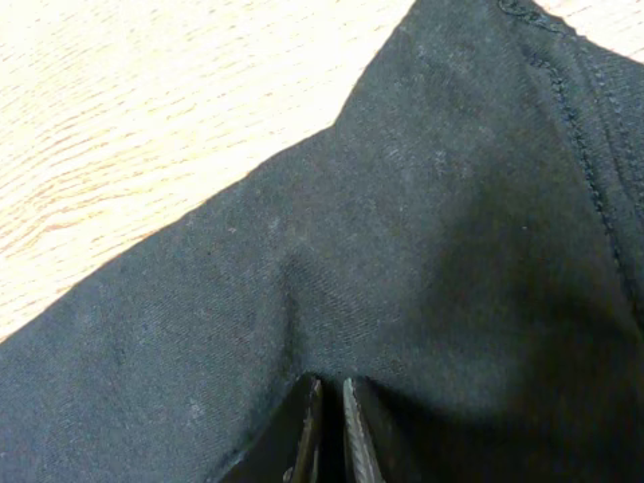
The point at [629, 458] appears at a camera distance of 8.2 centimeters.
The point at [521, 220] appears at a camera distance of 9.7 centimeters.
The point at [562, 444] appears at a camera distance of 8.7 centimeters.
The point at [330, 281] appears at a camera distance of 10.9 centimeters.
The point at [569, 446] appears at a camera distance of 8.6 centimeters.
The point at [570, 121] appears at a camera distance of 9.6 centimeters.
